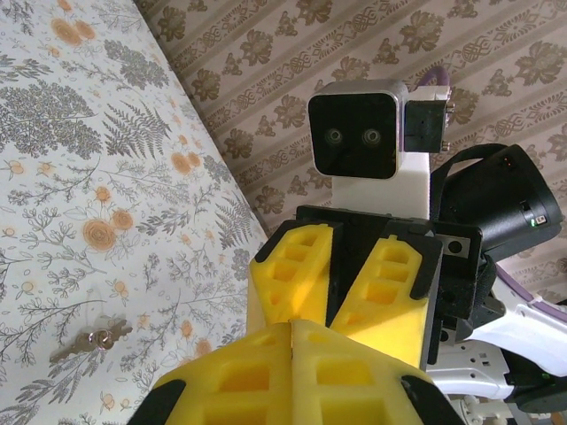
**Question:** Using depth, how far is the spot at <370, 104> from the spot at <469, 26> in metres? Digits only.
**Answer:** 0.559

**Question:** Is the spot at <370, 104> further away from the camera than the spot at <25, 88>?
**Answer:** no

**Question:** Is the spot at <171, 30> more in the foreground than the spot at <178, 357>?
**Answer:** no

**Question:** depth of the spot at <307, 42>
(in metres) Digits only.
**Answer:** 0.646

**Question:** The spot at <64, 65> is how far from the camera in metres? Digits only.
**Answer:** 0.456

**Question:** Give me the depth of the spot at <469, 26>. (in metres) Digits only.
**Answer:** 0.565

